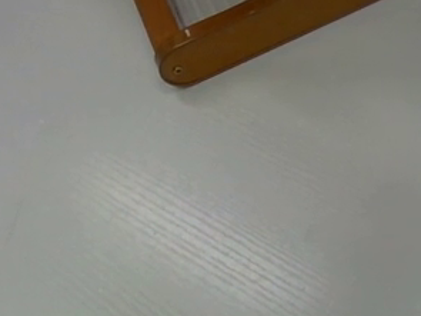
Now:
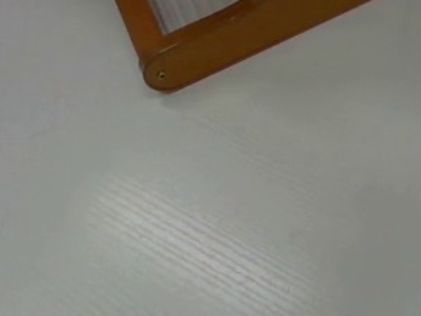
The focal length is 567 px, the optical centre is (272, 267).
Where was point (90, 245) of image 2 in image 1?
[104, 240]
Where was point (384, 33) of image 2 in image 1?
[404, 29]
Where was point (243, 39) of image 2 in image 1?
[260, 34]
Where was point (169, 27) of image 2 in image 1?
[185, 21]
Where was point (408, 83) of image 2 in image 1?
out of view
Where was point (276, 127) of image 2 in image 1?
[292, 124]
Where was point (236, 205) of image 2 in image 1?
[251, 202]
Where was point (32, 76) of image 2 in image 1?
[47, 69]
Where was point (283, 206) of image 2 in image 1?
[298, 204]
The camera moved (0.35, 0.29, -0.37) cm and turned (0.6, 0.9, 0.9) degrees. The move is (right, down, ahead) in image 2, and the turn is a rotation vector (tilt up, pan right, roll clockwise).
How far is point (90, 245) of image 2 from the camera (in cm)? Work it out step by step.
Same point in image 1: (104, 240)
Lens distortion: small
Without the rotation = (104, 240) rotated by (-0.6, -0.9, -0.9) degrees = (94, 249)
Parallax in x = 94 - 90 = 4 px, too small to triangulate
Depth by eye ≈ 36.0 cm
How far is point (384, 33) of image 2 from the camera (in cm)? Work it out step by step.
Same point in image 1: (404, 29)
Lens distortion: small
Without the rotation = (404, 29) rotated by (-0.6, -0.9, -0.9) degrees = (390, 35)
Parallax in x = 390 - 384 = 6 px, too small to triangulate
Depth by eye ≈ 36.6 cm
